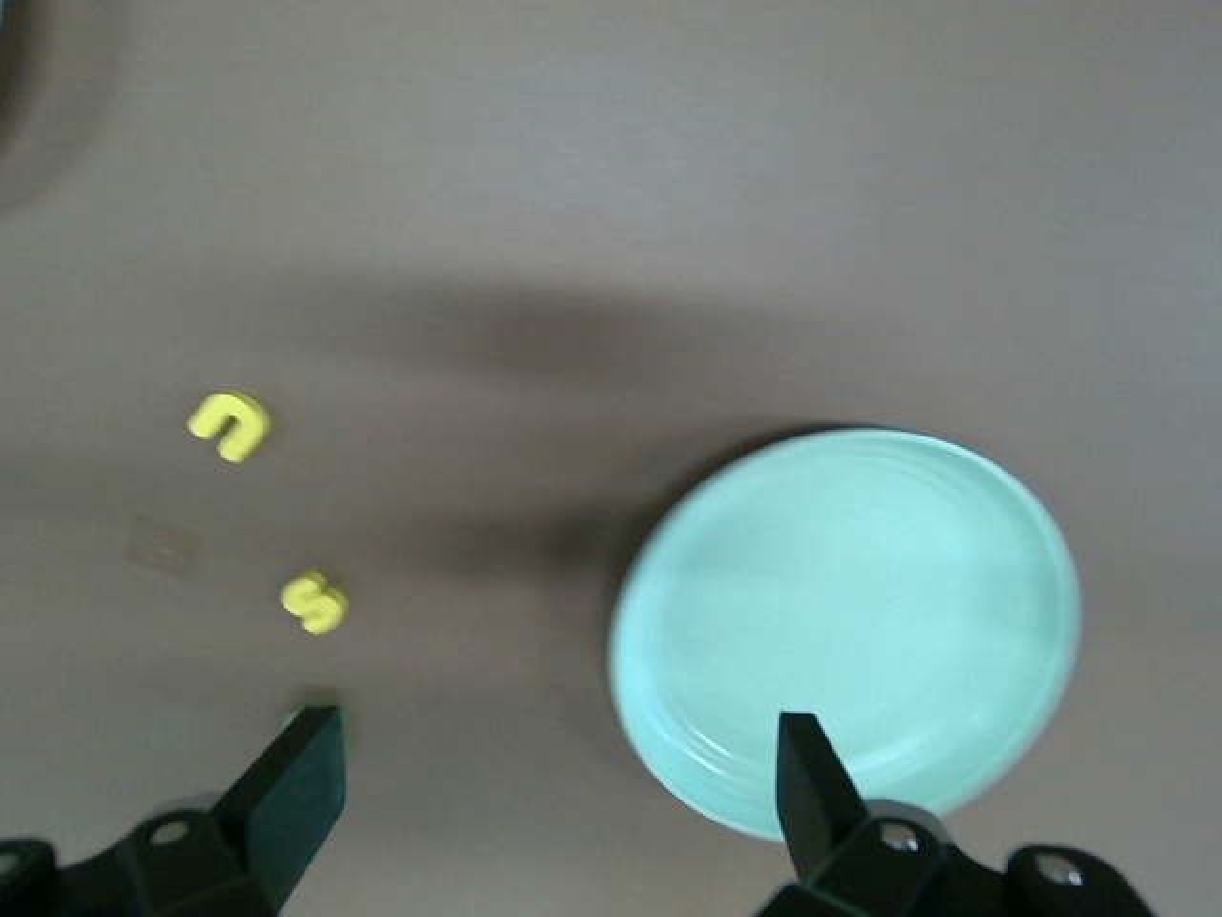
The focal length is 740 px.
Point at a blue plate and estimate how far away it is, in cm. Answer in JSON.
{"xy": [867, 581], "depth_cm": 32.4}
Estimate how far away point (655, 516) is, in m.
0.317
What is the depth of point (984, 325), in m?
0.299
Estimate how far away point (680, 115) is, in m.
0.274
